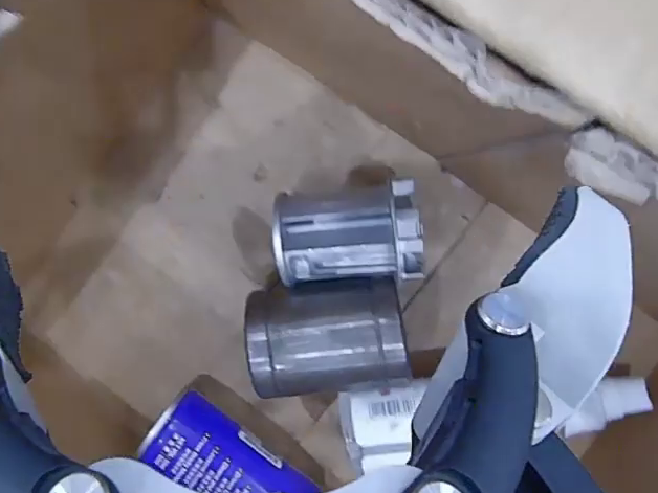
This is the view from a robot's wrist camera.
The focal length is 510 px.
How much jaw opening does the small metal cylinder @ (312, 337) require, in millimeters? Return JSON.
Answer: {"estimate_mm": 46}
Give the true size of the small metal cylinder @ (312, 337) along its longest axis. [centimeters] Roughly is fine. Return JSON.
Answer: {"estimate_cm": 7}
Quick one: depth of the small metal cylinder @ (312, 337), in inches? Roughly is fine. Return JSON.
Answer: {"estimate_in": 9}
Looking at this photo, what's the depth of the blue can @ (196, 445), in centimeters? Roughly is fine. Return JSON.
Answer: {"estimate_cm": 23}
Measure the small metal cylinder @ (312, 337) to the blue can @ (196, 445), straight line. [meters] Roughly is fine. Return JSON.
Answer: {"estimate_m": 0.07}
